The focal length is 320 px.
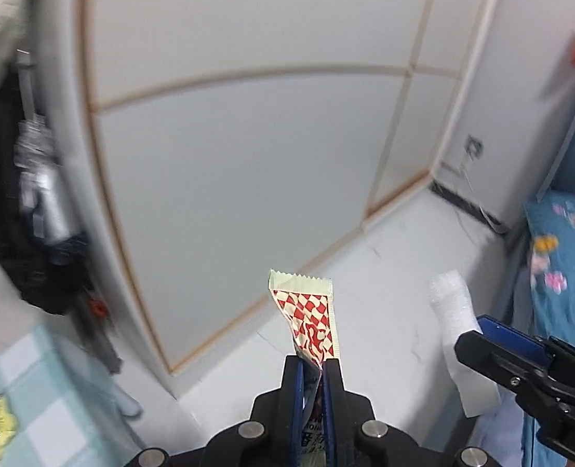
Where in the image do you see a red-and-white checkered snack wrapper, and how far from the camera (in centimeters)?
(306, 318), 12.4 centimeters

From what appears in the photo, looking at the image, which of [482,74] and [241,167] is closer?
[241,167]

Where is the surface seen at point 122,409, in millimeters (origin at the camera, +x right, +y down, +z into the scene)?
(-326, 318, 484)

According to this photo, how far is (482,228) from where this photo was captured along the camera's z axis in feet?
4.808

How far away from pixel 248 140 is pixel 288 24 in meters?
0.191

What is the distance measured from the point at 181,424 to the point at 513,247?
153.5 centimetres

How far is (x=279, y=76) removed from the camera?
1.460 feet

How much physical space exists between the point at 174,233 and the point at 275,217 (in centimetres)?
24.9

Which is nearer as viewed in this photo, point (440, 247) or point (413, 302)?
point (413, 302)

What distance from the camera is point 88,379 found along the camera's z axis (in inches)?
15.29

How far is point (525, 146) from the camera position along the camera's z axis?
1186mm

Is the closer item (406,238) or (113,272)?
(113,272)

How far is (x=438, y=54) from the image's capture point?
2.777 ft

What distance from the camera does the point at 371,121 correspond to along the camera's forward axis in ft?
2.481

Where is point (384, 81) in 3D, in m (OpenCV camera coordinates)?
(0.223, -0.378, 0.693)

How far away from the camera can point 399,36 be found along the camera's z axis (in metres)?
0.624

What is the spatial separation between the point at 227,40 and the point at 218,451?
0.410 metres

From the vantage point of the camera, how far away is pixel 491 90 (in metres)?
1.189

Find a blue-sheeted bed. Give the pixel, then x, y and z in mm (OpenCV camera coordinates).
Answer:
(574, 269), at (653, 45, 510)
